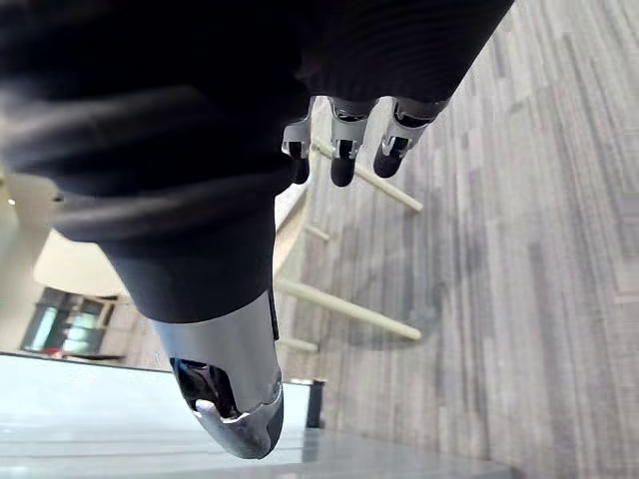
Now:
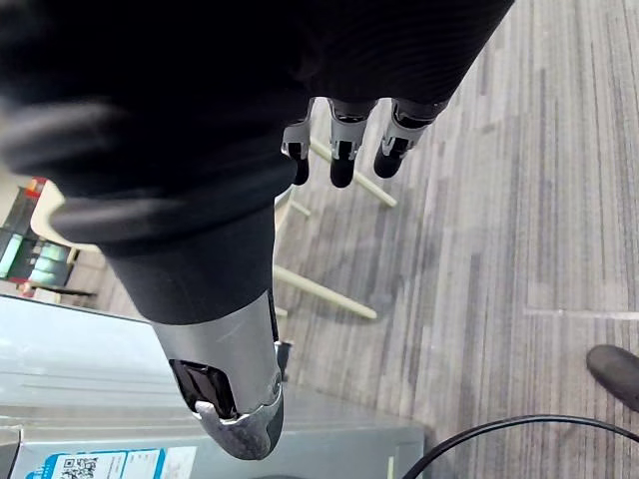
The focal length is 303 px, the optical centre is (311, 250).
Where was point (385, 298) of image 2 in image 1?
[428, 313]
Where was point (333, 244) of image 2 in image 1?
[358, 263]
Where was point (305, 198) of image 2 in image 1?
[321, 222]
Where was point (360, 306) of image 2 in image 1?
[400, 326]
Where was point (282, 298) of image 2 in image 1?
[309, 331]
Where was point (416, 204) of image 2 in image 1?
[447, 202]
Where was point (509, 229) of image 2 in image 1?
[570, 206]
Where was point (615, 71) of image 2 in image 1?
out of view
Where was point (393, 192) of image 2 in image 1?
[418, 195]
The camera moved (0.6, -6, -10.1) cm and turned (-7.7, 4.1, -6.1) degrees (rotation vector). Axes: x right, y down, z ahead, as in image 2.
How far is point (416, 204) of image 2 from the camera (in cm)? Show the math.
Same point in image 1: (447, 202)
Lens distortion: small
Corrected for the turn = (447, 202) rotated by (7.7, -4.1, 6.1) degrees = (431, 175)
Shift in y = 175 - 204 = -29 px
Pixels from centre = 175 - 250 = -75 px
Depth = (focal length · move down - pixels from centre · move ahead) / shift = (303 · (-6) - (-75) · (-10.1)) / (-29) = (-1818 - 757.5) / (-29) = -2575.5 / (-29) = 88.8 cm
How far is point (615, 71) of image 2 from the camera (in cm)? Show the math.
Same point in image 1: out of view, so can't triangulate
Depth by eye ≈ 63.7 cm
